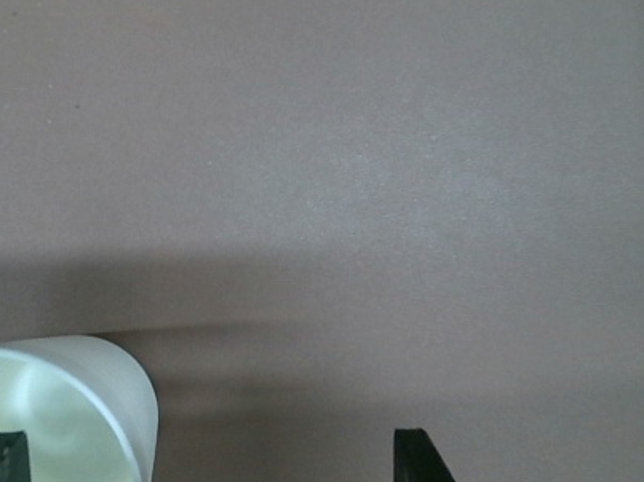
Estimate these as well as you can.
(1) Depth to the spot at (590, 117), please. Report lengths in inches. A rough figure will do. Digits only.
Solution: 9
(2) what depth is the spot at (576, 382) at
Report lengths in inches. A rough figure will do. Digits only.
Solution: 9
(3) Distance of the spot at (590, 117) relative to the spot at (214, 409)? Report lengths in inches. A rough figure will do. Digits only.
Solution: 7
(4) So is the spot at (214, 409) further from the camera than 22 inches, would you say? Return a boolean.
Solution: false
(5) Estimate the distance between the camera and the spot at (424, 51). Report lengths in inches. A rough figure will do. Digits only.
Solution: 9
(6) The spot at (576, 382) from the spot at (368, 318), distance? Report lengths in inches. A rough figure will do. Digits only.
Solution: 3
